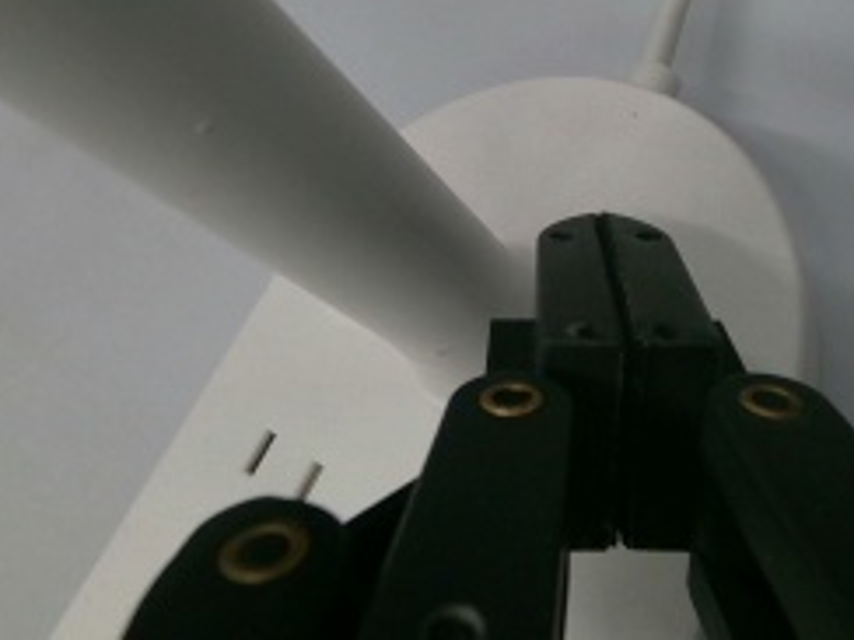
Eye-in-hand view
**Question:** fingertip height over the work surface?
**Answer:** The tips are 4.0 cm up.

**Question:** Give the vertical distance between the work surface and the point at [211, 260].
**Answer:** It's 0.0 cm up.

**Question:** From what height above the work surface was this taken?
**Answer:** The camera is at 13.8 cm.

